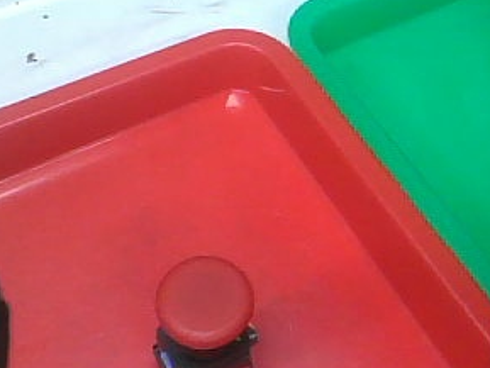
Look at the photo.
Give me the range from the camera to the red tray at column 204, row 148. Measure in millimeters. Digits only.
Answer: 460
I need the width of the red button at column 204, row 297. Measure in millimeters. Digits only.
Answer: 37
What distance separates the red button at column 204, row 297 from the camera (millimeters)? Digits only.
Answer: 321
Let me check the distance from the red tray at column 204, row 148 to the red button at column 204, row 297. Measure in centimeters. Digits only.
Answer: 14.8
